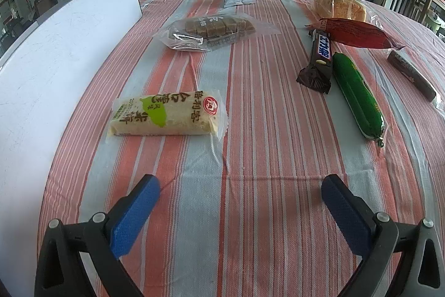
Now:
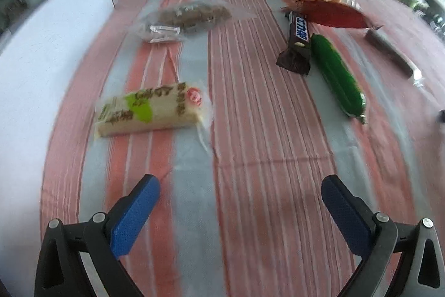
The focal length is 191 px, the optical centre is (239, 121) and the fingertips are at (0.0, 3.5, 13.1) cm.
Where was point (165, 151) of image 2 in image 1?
[175, 156]
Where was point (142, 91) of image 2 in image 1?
[159, 95]
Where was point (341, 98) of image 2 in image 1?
[360, 119]
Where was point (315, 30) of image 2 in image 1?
[337, 49]
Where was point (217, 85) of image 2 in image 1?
[235, 97]
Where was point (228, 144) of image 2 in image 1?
[239, 157]
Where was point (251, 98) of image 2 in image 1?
[268, 113]
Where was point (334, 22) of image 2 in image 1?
[357, 41]
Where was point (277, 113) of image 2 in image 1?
[293, 130]
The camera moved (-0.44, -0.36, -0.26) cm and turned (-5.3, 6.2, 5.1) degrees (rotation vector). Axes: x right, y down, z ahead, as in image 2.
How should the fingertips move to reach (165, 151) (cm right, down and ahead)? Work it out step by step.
Match in image 1: (175, 156)
Lens distortion: too large to triangulate
Estimated depth: about 13.2 cm
Right of the camera: about -5.4 cm
Down from the camera: about 2.2 cm
Offset = (right, down, depth) - fingertips = (-5.4, 2.2, 13.2) - (0.0, 3.5, 13.1) = (-5.4, -1.3, 0.1) cm
Between the fingers? no
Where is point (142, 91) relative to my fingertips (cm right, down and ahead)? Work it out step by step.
Match in image 1: (159, 95)
Lens distortion: too large to triangulate
Estimated depth: about 13.8 cm
Right of the camera: about -7.8 cm
Down from the camera: about -2.4 cm
Offset = (right, down, depth) - fingertips = (-7.8, -2.4, 13.8) - (0.0, 3.5, 13.1) = (-7.8, -5.9, 0.7) cm
Between the fingers? no
